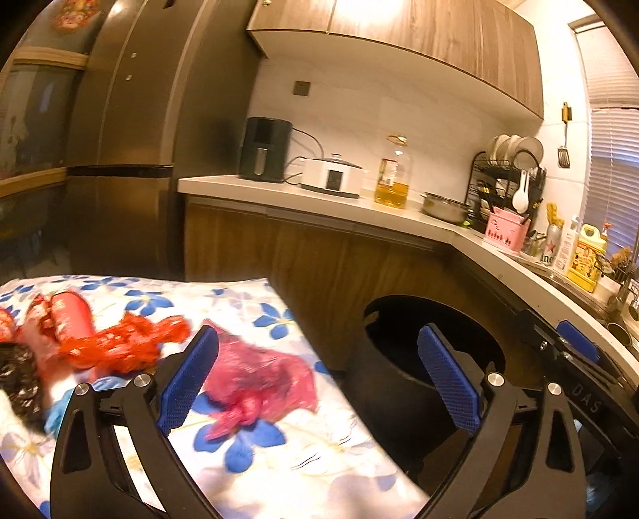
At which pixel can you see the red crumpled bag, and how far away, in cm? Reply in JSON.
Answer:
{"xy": [127, 343], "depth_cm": 19.3}

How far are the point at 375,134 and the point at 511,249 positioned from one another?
901 mm

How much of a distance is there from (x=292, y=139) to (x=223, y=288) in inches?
39.52

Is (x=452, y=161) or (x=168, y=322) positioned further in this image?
(x=452, y=161)

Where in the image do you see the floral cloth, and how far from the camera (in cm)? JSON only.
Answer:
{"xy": [279, 458], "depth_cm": 17.2}

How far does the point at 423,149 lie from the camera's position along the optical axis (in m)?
1.180

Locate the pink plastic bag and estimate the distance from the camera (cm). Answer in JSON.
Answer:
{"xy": [260, 379], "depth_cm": 20.6}

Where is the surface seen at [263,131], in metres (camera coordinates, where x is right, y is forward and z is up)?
(-0.245, 0.991, 0.591)

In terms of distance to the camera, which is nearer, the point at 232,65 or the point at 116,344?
the point at 116,344

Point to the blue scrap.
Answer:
(55, 413)

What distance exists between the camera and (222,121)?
36.51 inches

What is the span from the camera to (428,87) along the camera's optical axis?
1040 mm

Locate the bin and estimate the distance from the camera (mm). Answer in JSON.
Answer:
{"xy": [403, 359], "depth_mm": 430}

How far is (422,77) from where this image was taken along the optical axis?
943 millimetres

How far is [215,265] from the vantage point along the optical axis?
876 millimetres

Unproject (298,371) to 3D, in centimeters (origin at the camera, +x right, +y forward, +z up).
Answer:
(-2.0, 23.4, -11.2)

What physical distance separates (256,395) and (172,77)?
2.888 ft

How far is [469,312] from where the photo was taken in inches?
23.98

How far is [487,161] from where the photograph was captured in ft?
3.265

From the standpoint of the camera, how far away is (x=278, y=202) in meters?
0.771

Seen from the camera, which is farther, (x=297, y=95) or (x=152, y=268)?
(x=297, y=95)

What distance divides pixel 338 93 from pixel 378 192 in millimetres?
610
